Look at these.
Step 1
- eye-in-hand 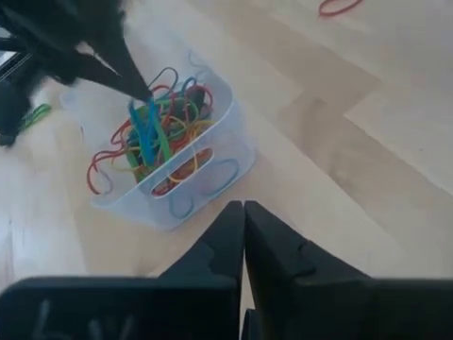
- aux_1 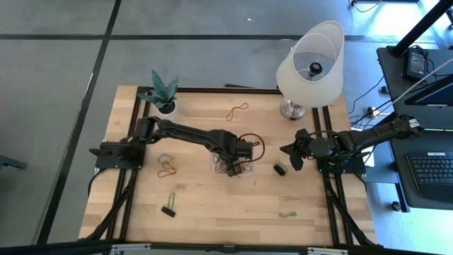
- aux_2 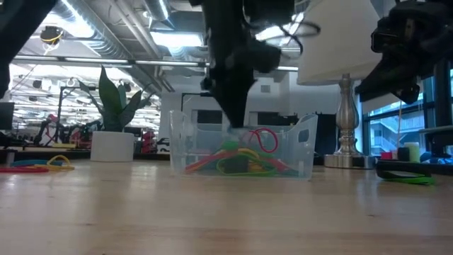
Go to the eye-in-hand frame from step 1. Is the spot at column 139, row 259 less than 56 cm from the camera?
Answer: yes
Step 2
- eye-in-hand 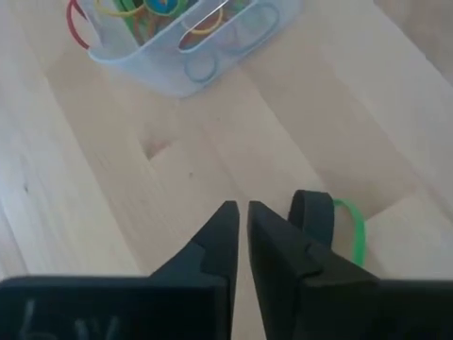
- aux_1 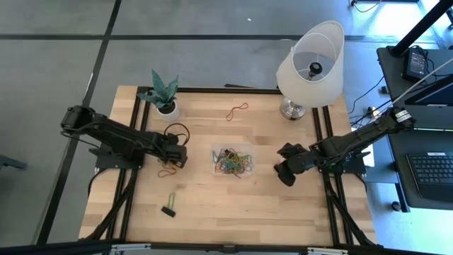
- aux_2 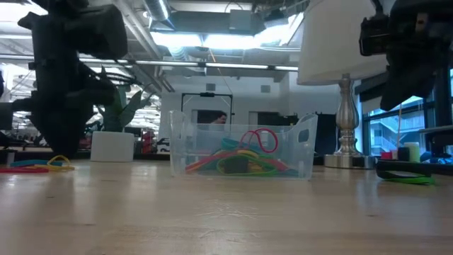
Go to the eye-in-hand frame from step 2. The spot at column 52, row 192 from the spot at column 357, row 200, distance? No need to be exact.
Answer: 23 cm
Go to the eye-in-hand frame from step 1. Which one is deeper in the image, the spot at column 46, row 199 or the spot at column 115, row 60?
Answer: the spot at column 46, row 199
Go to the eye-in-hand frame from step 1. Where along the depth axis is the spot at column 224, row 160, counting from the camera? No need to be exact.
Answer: 26 cm
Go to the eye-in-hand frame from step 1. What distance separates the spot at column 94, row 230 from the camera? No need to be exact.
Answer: 32 cm
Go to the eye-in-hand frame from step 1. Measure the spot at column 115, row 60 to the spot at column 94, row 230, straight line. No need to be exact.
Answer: 18 cm
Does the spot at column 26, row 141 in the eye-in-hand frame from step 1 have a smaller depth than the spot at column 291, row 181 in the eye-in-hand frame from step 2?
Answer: no
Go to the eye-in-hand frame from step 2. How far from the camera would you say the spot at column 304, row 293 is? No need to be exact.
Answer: 6 cm
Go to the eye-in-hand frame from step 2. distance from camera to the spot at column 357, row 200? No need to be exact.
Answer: 19 cm
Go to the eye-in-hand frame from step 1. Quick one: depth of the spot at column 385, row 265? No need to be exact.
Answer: 21 cm
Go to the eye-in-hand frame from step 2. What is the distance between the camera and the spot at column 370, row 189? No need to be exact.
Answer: 19 cm
